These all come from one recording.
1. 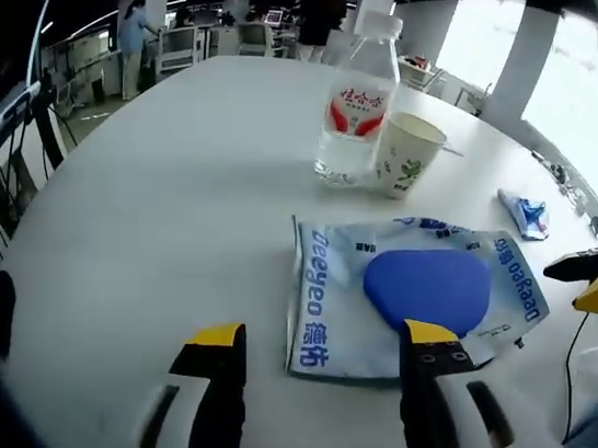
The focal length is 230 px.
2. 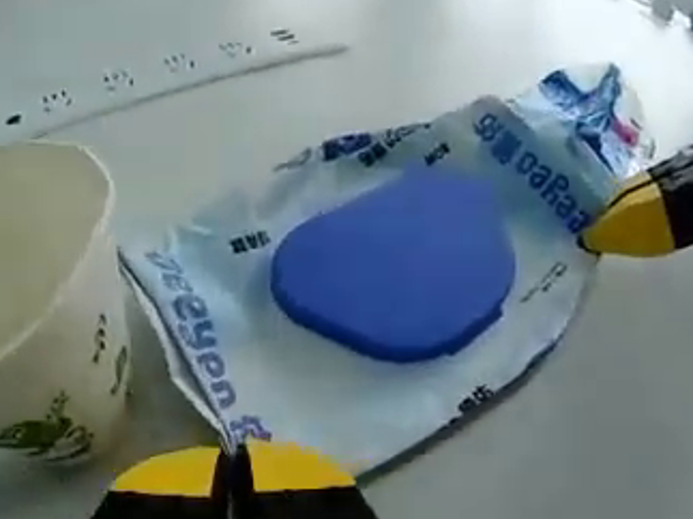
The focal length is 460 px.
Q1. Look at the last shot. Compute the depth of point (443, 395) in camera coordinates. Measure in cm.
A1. 14.7

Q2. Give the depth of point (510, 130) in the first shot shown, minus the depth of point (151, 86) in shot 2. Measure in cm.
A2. 79.2

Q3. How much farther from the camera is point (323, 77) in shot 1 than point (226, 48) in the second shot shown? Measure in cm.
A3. 29.8

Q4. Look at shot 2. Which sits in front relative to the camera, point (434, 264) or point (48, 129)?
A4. point (434, 264)

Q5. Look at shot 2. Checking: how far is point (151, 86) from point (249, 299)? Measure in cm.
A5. 17.0

